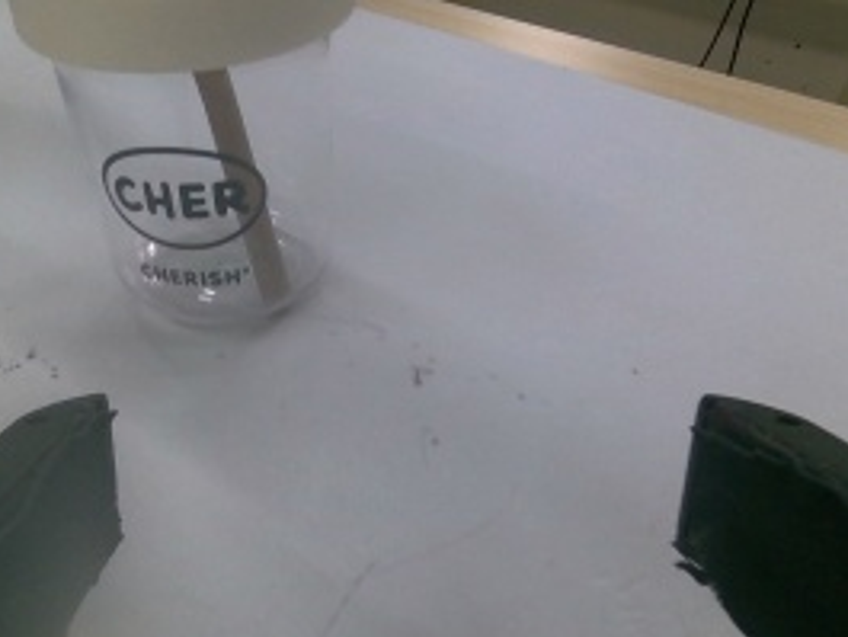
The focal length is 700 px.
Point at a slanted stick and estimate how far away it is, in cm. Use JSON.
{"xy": [216, 84], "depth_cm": 15.6}
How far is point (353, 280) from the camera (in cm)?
23.3
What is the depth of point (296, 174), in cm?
18.7
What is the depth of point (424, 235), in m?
0.25
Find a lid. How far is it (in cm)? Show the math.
Position in the image: (129, 36)
Edges: (20, 36), (318, 36)
Span in pixels = 318 - 20 = 298 px
True span: about 6.7 cm
Depth = focal length * true span / span in pixels = 700 * 6.7 / 298 = 15.7 cm
